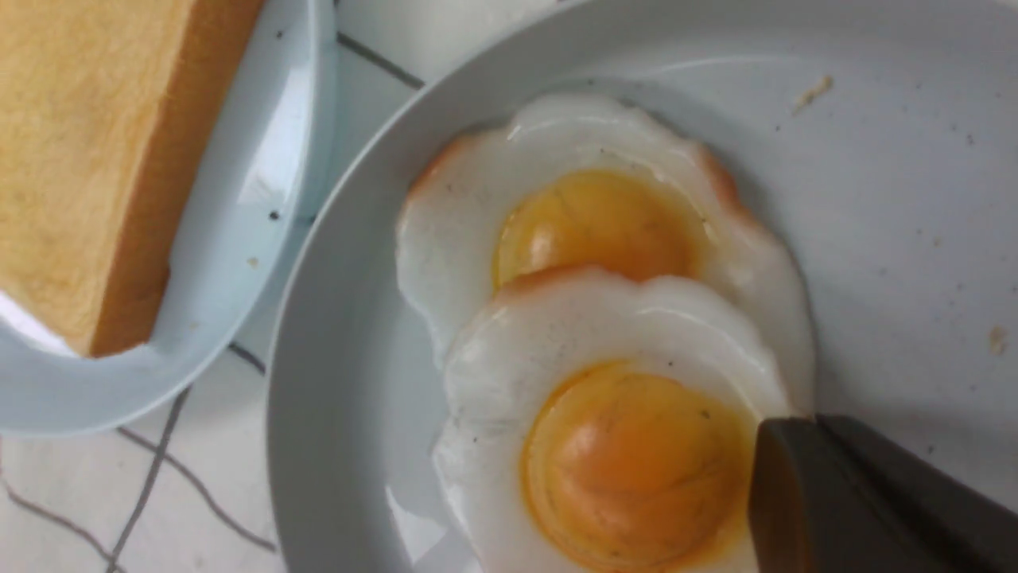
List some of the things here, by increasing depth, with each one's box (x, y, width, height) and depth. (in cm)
fried egg: [433, 267, 363, 306]; 12.4 cm
gray plate: [269, 0, 749, 573]; 12.6 cm
fried egg: [397, 94, 417, 315]; 13.8 cm
bread slice: [0, 0, 262, 357]; 15.9 cm
light blue plate: [0, 0, 337, 435]; 17.0 cm

